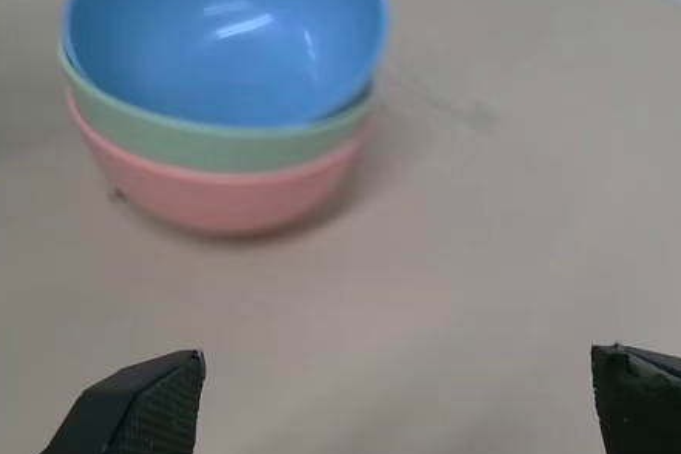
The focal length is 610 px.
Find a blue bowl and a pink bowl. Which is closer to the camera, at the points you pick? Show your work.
Blue bowl: at (220, 28), depth ≈ 29.6 cm
Pink bowl: at (203, 201), depth ≈ 24.8 cm
Depths: 24.8 < 29.6
Closer to the camera: pink bowl
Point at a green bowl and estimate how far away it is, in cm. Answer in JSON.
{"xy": [161, 139], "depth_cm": 22.9}
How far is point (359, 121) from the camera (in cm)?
26.5
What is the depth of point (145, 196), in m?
0.26
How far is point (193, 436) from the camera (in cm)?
9.6
